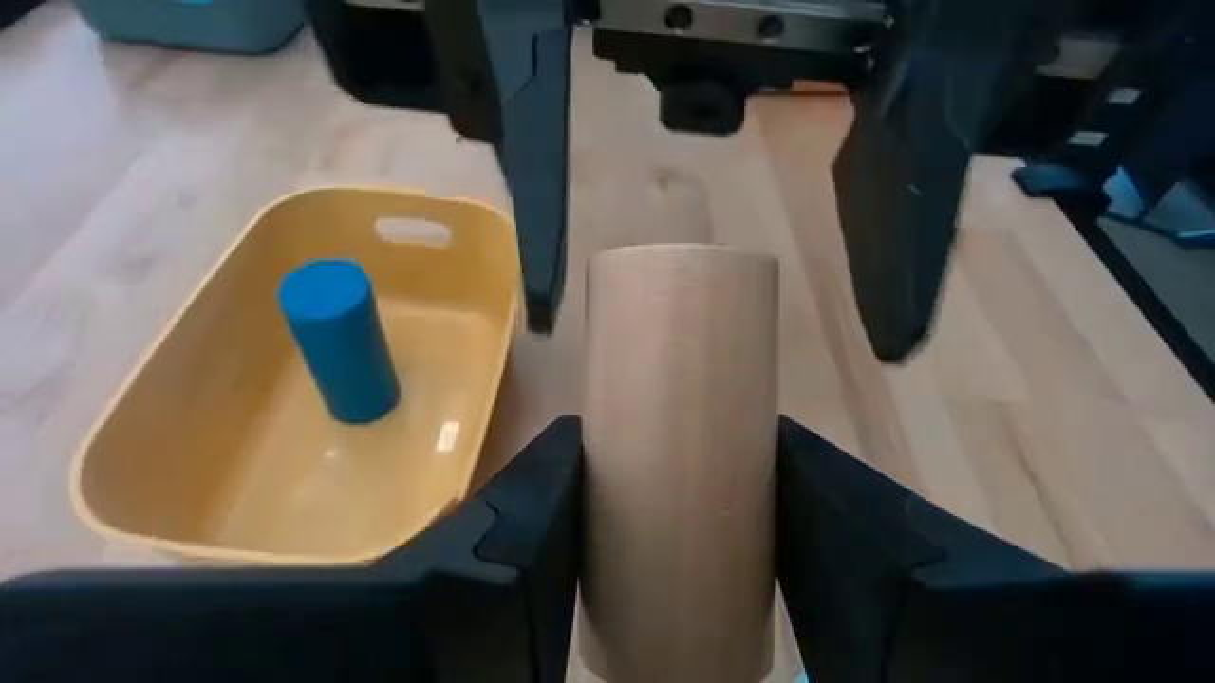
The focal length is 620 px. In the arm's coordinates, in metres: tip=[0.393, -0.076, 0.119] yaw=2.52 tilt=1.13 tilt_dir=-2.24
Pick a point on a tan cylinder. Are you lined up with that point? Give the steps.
Tan cylinder: pixel (680, 446)
Going straight down, the gripper lands at: (669, 455)
Gap right in the image ≈ -0.003 m
Gap up in the image ≈ -0.015 m
Image right, in the arm's axes = (cos(yaw), sin(yaw)) = (cos(2.52), sin(2.52)) = (-0.813, 0.582)
Image up, in the arm's axes = (-sin(yaw), cos(yaw)) = (-0.582, -0.813)
Move = gap right × image right + gap up × image up = -0.003 × (-0.813, 0.582) + (-0.015) × (-0.582, -0.813) = (0.011, 0.010) m
Target = tip + move = (0.393, -0.076) + (0.011, 0.010) = (0.404, -0.066) m
Distance to move = √(0.011² + 0.010²) = 0.015 m
Lined up (within 0.02 m)? 0.015 < 0.02, so yes
